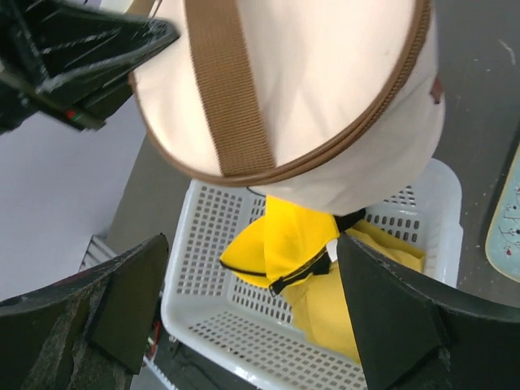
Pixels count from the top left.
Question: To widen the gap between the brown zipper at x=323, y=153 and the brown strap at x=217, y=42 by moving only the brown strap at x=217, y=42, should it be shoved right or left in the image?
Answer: Left.

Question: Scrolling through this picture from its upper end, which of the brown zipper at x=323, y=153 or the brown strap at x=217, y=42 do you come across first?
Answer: The brown strap.

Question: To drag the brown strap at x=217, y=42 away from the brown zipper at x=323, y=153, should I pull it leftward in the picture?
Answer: Yes.

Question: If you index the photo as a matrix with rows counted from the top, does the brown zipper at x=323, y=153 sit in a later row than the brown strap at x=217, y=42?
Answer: Yes.

